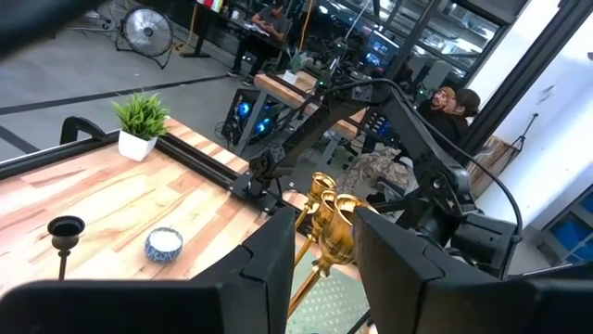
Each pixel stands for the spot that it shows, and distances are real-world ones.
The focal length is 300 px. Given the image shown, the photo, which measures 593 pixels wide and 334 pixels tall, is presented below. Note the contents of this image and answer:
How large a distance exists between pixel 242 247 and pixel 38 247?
0.583 meters

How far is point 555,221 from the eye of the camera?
378.7cm

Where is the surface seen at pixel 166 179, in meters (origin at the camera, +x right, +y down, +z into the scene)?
(-0.340, 0.025, 0.768)

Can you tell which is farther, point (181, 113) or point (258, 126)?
point (181, 113)

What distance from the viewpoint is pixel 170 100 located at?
336.4 centimetres

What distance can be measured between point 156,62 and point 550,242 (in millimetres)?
5859

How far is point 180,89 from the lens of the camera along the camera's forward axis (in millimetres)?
3764

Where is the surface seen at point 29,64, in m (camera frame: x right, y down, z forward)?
(-2.508, -0.978, 2.761)

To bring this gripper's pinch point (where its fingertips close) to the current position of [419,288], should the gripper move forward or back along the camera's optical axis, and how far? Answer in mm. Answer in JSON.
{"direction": "back", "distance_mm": 50}

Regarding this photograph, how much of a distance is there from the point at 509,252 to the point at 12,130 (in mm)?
2736

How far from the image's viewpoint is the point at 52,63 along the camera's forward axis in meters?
2.972

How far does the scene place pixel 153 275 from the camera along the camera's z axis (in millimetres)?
530

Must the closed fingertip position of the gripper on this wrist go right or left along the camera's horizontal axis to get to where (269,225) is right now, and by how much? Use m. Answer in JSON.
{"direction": "left", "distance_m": 0.019}

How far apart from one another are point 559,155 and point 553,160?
73 millimetres

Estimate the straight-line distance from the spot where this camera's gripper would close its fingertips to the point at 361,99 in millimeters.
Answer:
486

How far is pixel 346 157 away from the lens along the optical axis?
391.3 centimetres

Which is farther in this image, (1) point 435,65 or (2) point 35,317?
(1) point 435,65

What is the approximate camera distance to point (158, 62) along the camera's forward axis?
14.366ft

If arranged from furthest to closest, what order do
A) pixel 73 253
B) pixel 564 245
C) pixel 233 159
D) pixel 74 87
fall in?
pixel 564 245 > pixel 74 87 > pixel 233 159 > pixel 73 253

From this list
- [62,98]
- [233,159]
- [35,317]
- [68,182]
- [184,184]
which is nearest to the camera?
[35,317]

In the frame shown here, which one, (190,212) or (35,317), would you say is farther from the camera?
(190,212)

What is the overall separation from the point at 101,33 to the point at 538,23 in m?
5.878

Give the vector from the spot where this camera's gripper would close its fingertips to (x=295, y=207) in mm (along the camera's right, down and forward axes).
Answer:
(-21, 94, 792)

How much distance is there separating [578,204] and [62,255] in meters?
4.969

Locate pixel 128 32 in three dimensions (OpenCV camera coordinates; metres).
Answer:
(-2.280, -1.841, 3.973)

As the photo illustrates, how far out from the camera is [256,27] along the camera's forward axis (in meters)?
4.216

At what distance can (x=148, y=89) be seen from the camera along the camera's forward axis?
11.234 ft
